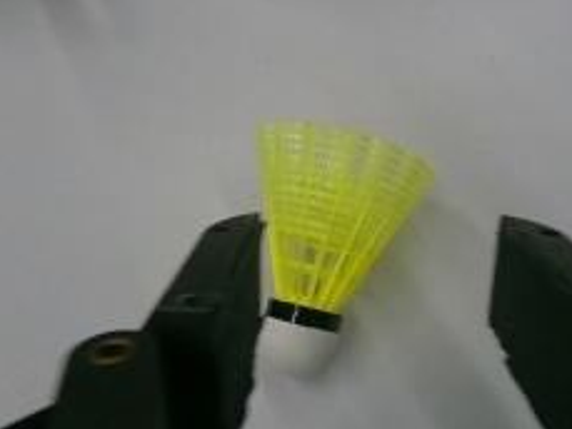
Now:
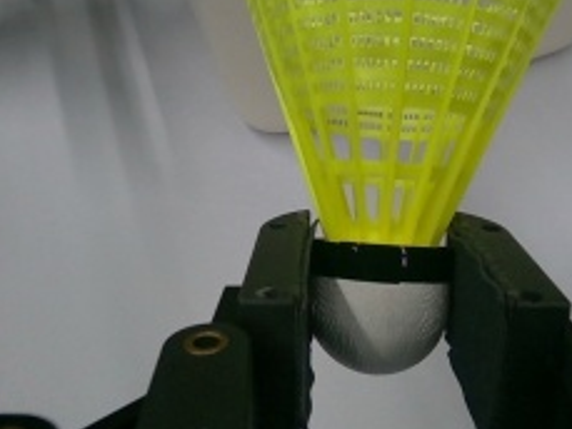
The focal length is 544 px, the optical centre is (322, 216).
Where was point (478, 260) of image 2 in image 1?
on the gripper
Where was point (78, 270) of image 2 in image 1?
[17, 139]
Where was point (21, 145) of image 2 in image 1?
out of view
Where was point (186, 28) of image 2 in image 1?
out of view
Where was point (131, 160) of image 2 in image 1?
[62, 23]
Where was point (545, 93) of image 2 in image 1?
out of view
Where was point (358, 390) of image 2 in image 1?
hidden
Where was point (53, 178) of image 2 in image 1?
out of view
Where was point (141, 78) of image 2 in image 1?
out of view
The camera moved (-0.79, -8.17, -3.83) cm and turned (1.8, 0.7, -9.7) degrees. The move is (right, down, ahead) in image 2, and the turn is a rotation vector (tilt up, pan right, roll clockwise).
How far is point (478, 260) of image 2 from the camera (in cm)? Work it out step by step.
Same point in image 1: it moves with the camera, so can't triangulate
Depth by eye: about 8.4 cm
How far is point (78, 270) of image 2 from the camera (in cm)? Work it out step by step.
Same point in image 1: (17, 139)
Lens distortion: small
Without the rotation = (17, 139) rotated by (-1.8, -0.7, 9.7) degrees = (26, 105)
Shift in y = 105 - 270 = -165 px
Pixels from centre = 105 - 216 = -111 px
Depth = (focal length * move down - pixels from centre * move ahead) / shift = (544 * (-8.17) - (-111) * (-3.83)) / (-165) = (-4444.48 - 425.13) / (-165) = -4869.61 / (-165) = 29.5 cm
